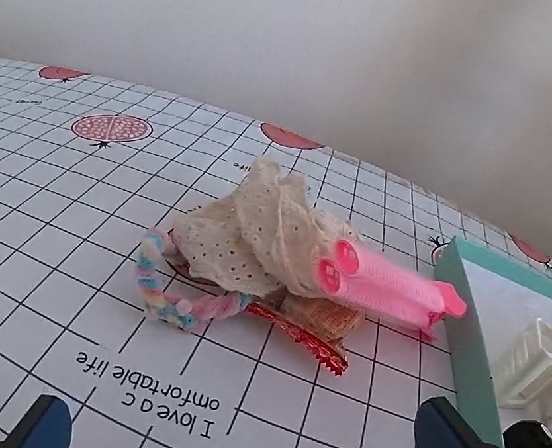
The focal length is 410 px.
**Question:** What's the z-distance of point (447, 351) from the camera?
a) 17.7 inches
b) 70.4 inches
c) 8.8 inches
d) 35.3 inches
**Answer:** c

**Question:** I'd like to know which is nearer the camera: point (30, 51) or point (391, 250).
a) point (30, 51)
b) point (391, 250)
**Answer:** b

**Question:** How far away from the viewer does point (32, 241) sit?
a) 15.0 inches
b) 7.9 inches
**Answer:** b

